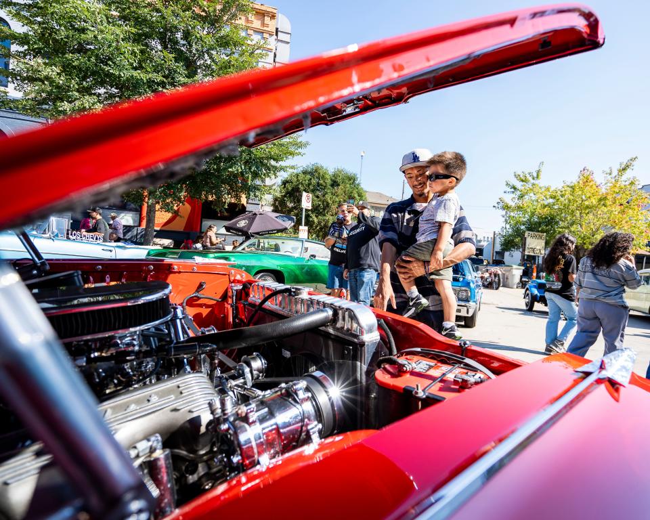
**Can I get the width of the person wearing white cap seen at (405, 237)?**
about 1.5 feet

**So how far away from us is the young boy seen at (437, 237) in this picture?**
about 6.3 feet

